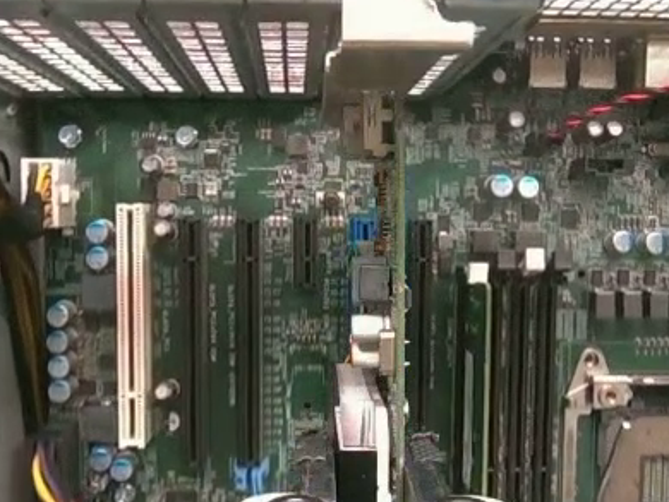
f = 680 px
**Looking at this photo, what's the depth of the empty processor socket @ 656,460?**
257 mm

**What's the z-distance of the gpu @ 359,492 from the camera?**
129 mm

**Who's closer to the camera, the point at 650,132 or the point at 570,19?**
the point at 570,19

**Distance of the point at 146,309 from camera < 300 mm? Write 1 for yes and 0 for no.**
1

**At what distance from the camera does the point at 167,343 appear?**
245 mm

**Estimate how far the gpu @ 359,492 lies from the point at 364,228 in the physical scene.**
125 mm

**Between the point at 167,343 and the point at 650,158, how far is it?**
192 mm

